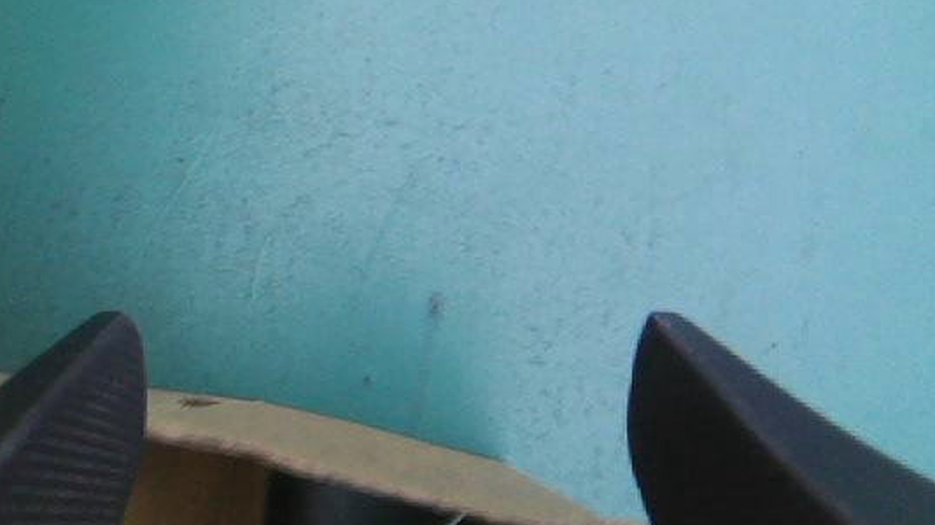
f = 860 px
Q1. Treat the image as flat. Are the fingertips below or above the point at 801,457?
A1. above

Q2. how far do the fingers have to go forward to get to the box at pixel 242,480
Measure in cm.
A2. 15.6

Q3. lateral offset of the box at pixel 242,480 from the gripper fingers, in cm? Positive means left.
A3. +5.1

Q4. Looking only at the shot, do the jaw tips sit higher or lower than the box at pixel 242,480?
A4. higher

